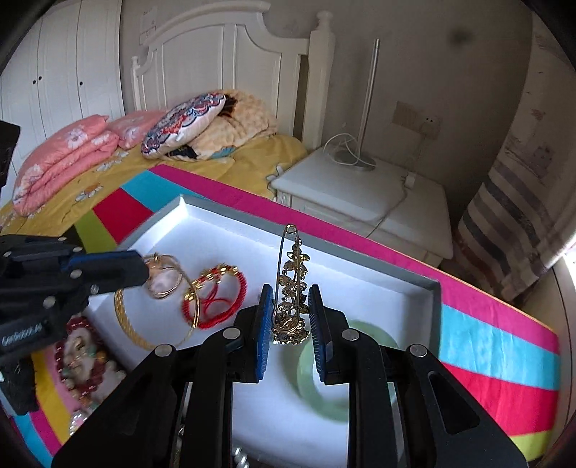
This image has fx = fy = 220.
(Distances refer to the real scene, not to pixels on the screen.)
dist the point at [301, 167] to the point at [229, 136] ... 29.4 centimetres
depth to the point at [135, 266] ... 10.9 centimetres
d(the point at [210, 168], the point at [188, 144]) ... 14.0 centimetres
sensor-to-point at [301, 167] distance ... 66.8 centimetres
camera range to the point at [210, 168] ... 67.4 centimetres
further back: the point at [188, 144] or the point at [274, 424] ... the point at [188, 144]
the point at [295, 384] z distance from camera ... 13.3 centimetres
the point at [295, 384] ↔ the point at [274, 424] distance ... 3.4 centimetres
